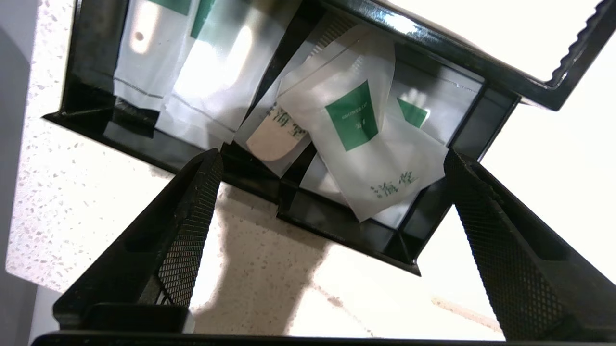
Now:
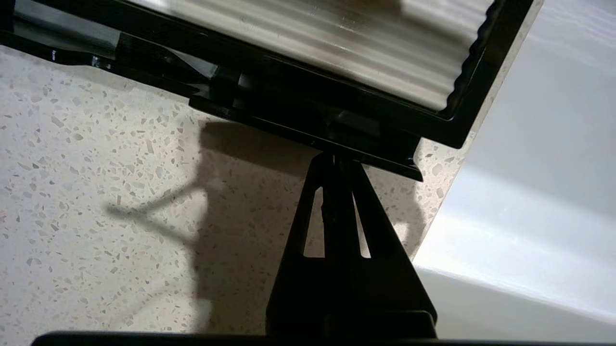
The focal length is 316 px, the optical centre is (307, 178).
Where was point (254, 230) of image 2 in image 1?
hidden
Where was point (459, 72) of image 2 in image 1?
[564, 53]
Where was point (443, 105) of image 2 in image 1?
[550, 77]
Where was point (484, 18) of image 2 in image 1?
[592, 12]
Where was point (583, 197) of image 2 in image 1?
out of view
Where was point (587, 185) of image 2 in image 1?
out of view
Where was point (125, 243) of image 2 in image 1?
hidden
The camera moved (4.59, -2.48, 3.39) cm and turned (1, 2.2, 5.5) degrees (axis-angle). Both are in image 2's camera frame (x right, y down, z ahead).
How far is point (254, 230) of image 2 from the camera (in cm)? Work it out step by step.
Same point in image 1: hidden, so can't triangulate
Depth by eye ≈ 18.5 cm
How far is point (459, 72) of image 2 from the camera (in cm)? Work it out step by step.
Same point in image 1: (564, 53)
Lens distortion: small
Without the rotation = (564, 53) rotated by (-1, -2.2, -5.5) degrees = (530, 40)
Shift in x = 530 - 459 = 71 px
Pixels from centre = 530 - 307 = 223 px
Depth = (focal length * move right - pixels from centre * move ahead) / shift = (316 * 4.59 - 223 * 3.39) / 71 = (1450.44 - 755.97) / 71 = 694.47 / 71 = 9.8 cm
